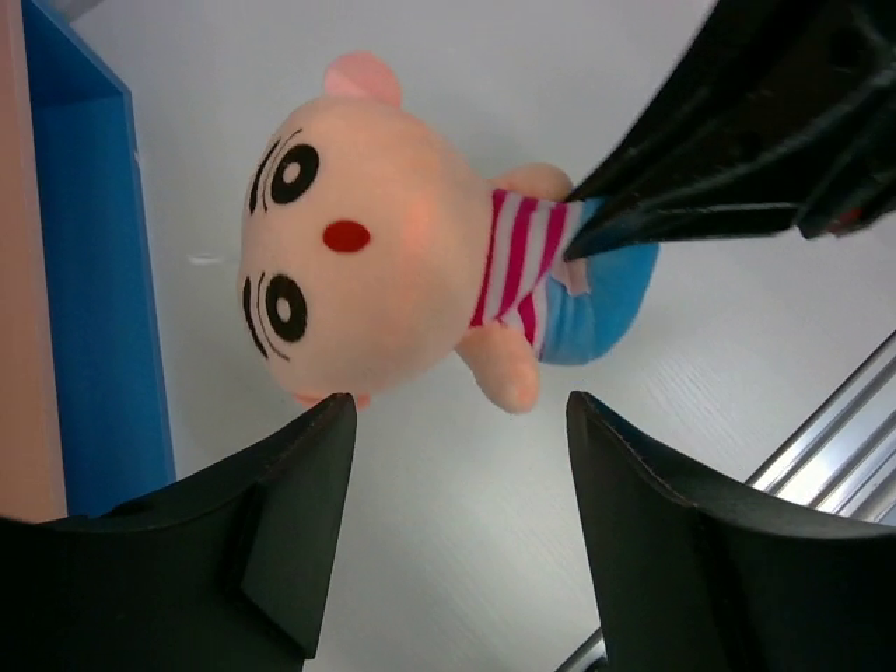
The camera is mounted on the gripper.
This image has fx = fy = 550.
1. quick check: the doll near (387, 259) left or right of the tool tip
Left
2. remaining gripper advance to the doll? Report lengths in m.
0.048 m
